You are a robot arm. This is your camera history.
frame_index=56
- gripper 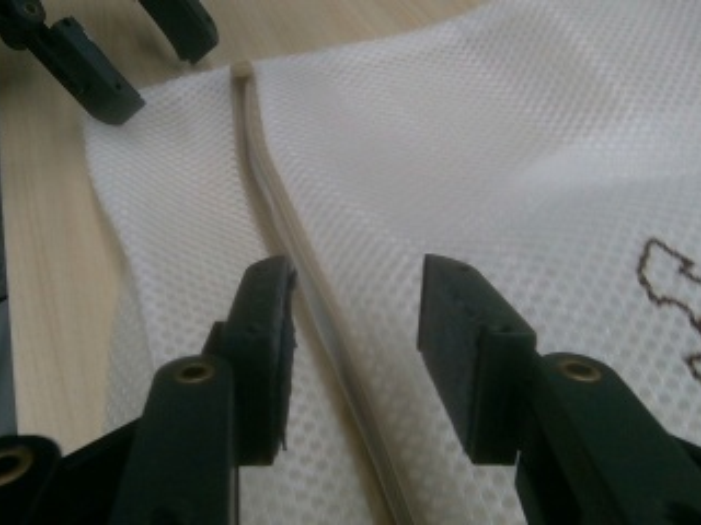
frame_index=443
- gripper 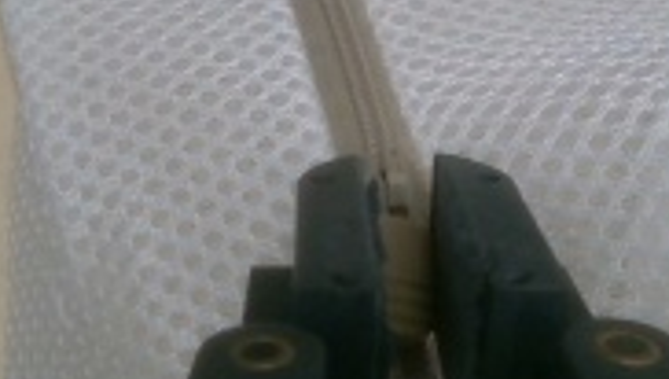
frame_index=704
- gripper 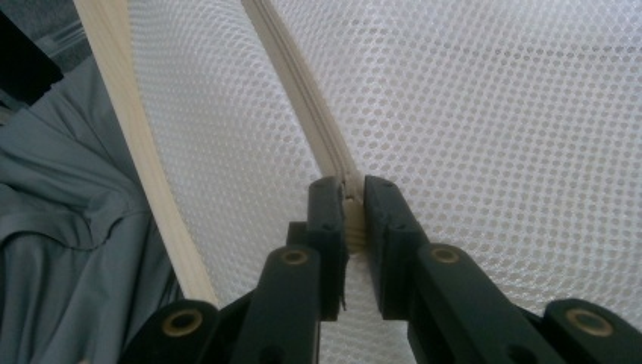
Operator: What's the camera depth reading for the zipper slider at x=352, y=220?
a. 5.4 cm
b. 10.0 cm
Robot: b.
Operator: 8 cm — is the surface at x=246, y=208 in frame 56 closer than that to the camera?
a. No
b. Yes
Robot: a.
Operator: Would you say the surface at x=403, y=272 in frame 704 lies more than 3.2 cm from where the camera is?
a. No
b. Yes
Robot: b.
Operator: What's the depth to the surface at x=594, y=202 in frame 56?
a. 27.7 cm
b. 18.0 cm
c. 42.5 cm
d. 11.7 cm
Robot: b.
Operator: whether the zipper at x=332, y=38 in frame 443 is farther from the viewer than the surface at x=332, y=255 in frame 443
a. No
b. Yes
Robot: b.
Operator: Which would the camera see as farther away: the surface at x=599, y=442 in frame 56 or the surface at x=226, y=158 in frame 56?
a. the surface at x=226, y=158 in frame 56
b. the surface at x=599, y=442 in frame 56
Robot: a.
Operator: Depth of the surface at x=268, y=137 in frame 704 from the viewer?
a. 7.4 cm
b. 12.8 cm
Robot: b.
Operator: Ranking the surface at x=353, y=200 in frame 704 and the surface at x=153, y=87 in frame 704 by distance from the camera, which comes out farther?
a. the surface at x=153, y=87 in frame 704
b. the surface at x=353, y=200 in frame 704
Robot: a.
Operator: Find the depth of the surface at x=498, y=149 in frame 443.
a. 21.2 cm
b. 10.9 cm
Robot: b.
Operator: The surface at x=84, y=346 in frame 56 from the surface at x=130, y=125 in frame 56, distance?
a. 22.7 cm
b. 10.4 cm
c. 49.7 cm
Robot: b.
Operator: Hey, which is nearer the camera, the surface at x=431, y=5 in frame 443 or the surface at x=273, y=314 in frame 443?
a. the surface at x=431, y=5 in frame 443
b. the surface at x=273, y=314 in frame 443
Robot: b.
